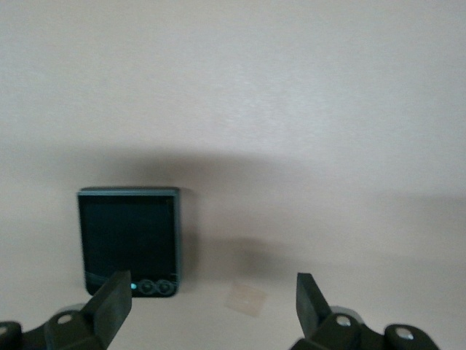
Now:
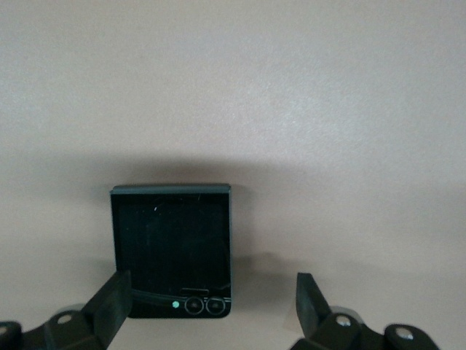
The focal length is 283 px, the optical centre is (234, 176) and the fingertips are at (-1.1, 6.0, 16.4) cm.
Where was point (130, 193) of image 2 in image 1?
[95, 195]
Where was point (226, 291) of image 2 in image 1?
[172, 275]
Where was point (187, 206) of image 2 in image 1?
[140, 206]
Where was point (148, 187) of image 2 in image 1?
[110, 189]
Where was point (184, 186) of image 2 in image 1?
[138, 189]
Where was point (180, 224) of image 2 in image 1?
[132, 220]
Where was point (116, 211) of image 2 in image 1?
[82, 209]
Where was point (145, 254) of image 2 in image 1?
[106, 244]
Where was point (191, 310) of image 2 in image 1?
[144, 290]
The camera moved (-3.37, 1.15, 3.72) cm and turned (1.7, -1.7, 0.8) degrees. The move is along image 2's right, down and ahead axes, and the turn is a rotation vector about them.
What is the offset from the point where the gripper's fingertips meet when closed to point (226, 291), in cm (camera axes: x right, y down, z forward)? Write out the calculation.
Match in image 1: (172, 275)
Lens distortion: small
With the camera's turn undone = (172, 275) rotated by (-1.7, 1.7, -0.8) degrees = (182, 285)
Shift in x = 182 - 226 = -44 px
Pixels from centre = 182 - 234 = -52 px
Depth = (focal length * move right - pixels from centre * move ahead) / shift = (283 * (-3.37) - (-52) * 3.72) / (-44) = (-953.71 - (-193.44)) / (-44) = -760.27 / (-44) = 17.3 cm
Right of the camera = (x - centre x) * depth / focal length = (226 - 234) * 17.3 / 283 = -0.5 cm
Down from the camera = (y - centre y) * depth / focal length = (291 - 176) * 17.3 / 283 = 7.0 cm
Offset = (right, down, depth) - fingertips = (-0.5, 7.0, 17.3) - (-1.1, 6.0, 16.4) = (0.6, 1.0, 0.9) cm
Would the fingertips close on that exact spot? maybe
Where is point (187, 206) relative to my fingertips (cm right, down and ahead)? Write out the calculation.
Match in image 1: (140, 206)
Lens distortion: small
With the camera's turn undone = (140, 206) rotated by (-1.7, 1.7, -0.8) degrees = (149, 215)
Shift in x = 149 - 187 = -38 px
Pixels from centre = 149 - 234 = -85 px
Depth = (focal length * move right - pixels from centre * move ahead) / shift = (283 * (-3.37) - (-85) * 3.72) / (-38) = (-953.71 - (-316.2)) / (-38) = -637.51 / (-38) = 16.8 cm
Right of the camera = (x - centre x) * depth / focal length = (187 - 234) * 16.8 / 283 = -2.8 cm
Down from the camera = (y - centre y) * depth / focal length = (206 - 176) * 16.8 / 283 = 1.8 cm
Offset = (right, down, depth) - fingertips = (-2.8, 1.8, 16.8) - (-1.1, 6.0, 16.4) = (-1.7, -4.2, 0.4) cm
Would the fingertips close on that exact spot? no
